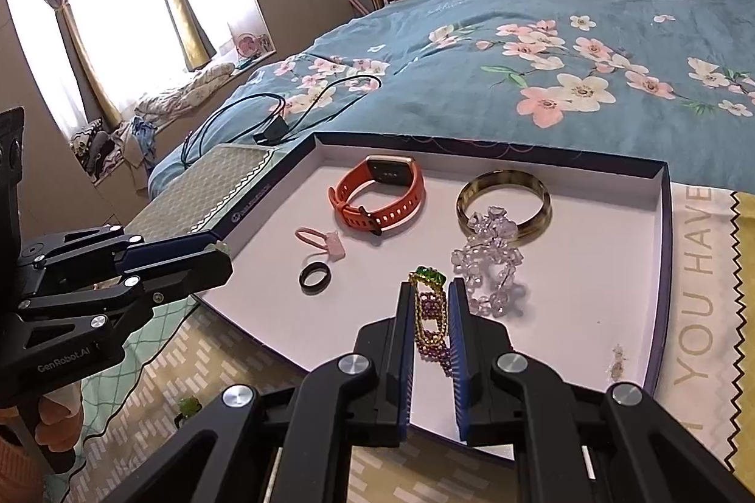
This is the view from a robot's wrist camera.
depth reading for the orange watch (mm): 279
estimated width of the orange watch (mm): 66
the tray z-depth (mm): 188
